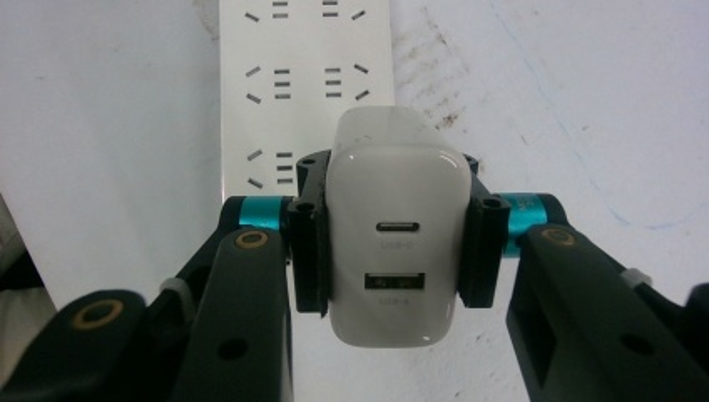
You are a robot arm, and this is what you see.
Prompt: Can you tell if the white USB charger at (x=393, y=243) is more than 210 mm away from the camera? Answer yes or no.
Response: no

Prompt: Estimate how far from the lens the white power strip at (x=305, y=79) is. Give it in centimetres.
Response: 18.1 cm

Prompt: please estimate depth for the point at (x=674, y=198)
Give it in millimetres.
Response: 216 mm

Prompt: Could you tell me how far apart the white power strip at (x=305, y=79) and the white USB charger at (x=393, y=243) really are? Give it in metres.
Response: 0.124 m

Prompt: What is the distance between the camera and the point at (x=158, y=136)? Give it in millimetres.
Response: 205 mm

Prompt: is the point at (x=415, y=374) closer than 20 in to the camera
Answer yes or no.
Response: yes

